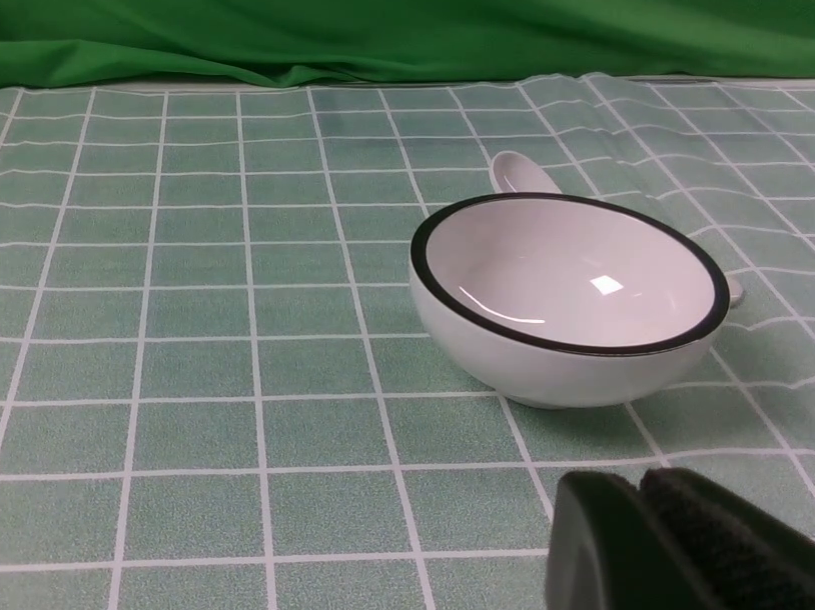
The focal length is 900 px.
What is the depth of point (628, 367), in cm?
29.5
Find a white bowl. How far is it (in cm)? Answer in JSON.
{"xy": [570, 299], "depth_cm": 36.4}
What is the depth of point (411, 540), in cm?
29.5
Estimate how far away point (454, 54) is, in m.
0.62
